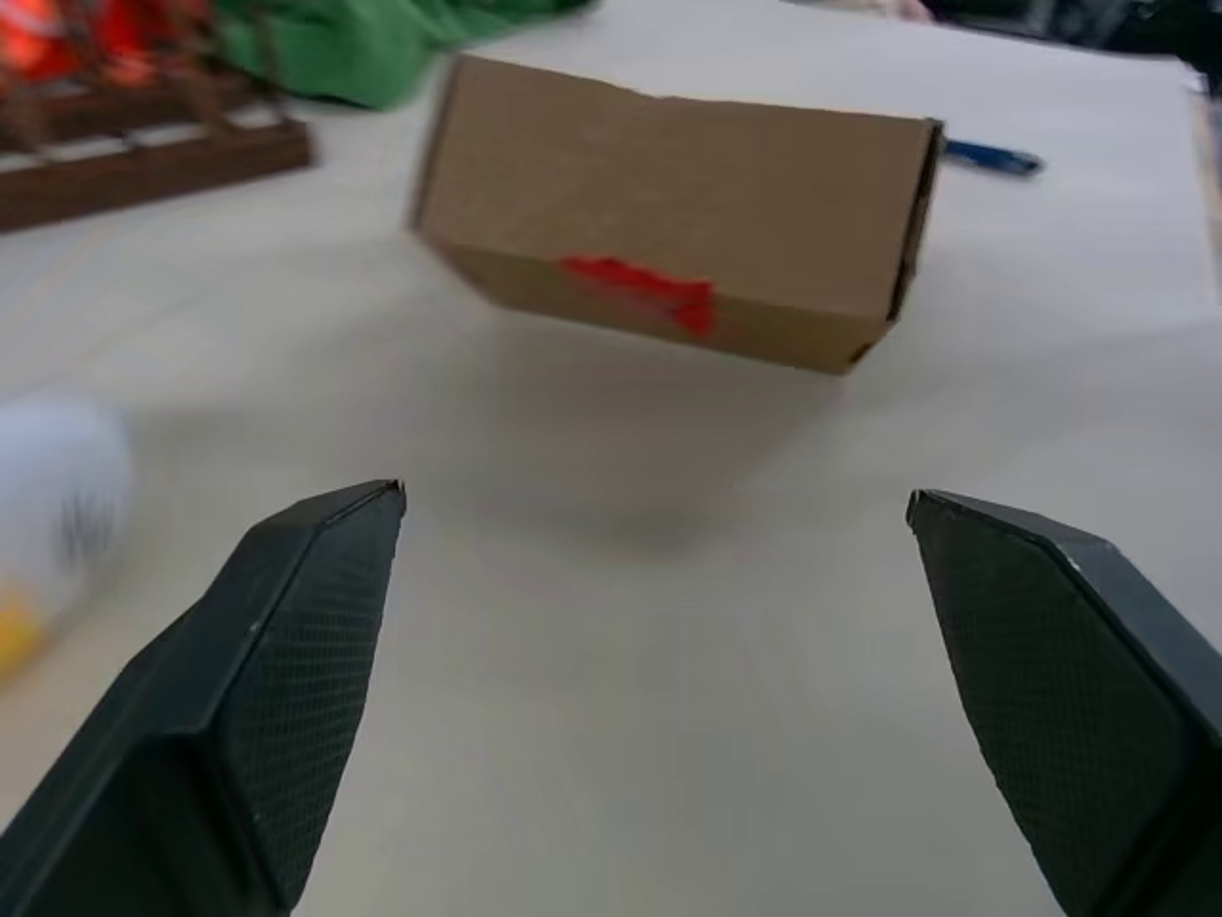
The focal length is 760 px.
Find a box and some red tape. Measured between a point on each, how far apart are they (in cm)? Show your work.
Box: at (736, 228), depth ≈ 21.3 cm
Red tape: at (684, 300), depth ≈ 22.6 cm
Difference in the image plane ≈ 2.2 cm
Depth difference = 22.6 - 21.3 = 1.3 cm
Straight-line distance = sqrt(difference in the image plane^2 + depth difference^2) = sqrt(2.2^2 + 1.3^2) = 2.6 cm
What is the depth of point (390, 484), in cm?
9.9
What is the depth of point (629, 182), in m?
0.22
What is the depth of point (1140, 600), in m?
0.07
